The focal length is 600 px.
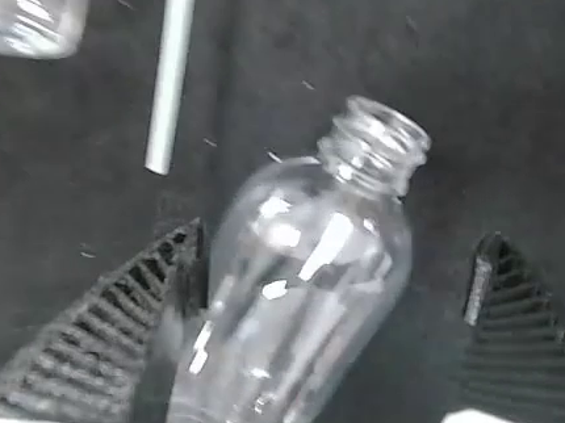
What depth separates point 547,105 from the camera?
0.133 meters

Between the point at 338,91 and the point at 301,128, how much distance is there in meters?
0.013

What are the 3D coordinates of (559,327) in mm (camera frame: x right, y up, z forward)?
(44, -18, 99)

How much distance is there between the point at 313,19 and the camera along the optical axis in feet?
0.452

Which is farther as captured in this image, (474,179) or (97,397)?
(474,179)

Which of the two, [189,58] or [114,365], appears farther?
[189,58]

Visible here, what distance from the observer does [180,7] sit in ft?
0.468

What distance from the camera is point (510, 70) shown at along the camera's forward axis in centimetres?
13.2

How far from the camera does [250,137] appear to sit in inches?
5.94

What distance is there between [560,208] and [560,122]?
0.79 inches

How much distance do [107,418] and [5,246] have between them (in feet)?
0.380

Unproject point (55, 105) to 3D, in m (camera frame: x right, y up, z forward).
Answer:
(-0.063, 0.029, 0.161)

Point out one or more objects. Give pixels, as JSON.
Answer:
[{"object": "bottle", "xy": [297, 279]}]

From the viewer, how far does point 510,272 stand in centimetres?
11.2

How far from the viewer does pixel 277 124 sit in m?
0.148

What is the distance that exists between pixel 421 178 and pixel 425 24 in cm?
3.6

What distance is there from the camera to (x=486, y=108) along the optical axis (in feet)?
0.447

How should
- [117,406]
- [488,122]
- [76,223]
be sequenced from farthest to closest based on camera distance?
[76,223], [488,122], [117,406]
